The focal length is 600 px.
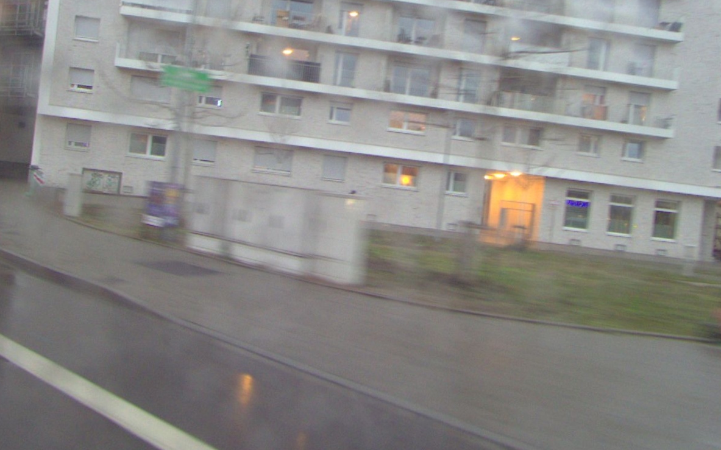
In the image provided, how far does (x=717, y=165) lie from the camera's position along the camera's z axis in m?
40.0

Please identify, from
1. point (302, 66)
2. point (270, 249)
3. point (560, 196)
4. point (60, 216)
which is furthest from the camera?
point (560, 196)

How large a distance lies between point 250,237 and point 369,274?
226cm

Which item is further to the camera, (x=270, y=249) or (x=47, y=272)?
(x=270, y=249)

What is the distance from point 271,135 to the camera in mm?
33686

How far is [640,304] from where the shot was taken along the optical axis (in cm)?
1161

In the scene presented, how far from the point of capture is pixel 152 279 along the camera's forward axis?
27.4 ft

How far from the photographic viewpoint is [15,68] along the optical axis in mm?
35686

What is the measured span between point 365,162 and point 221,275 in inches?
1031

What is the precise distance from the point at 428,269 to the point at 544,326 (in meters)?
5.86

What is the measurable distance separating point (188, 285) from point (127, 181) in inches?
1096

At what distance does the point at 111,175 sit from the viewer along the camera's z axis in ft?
110

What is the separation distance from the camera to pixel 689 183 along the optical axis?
3645 centimetres

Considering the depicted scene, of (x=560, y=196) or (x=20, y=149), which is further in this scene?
(x=20, y=149)

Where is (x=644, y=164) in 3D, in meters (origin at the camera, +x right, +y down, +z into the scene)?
(16.81, -3.51, 36.13)

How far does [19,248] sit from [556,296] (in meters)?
9.38

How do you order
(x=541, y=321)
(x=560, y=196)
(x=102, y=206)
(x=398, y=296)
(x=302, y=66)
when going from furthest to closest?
1. (x=560, y=196)
2. (x=302, y=66)
3. (x=102, y=206)
4. (x=398, y=296)
5. (x=541, y=321)

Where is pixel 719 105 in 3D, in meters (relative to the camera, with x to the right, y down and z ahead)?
(21.44, -6.89, 36.39)

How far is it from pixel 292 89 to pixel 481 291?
25.8 m

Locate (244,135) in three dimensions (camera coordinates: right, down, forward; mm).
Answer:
(-6544, -4855, 33567)

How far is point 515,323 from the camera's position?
802cm

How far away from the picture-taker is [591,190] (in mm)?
36446

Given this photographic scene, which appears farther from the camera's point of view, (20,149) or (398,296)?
(20,149)
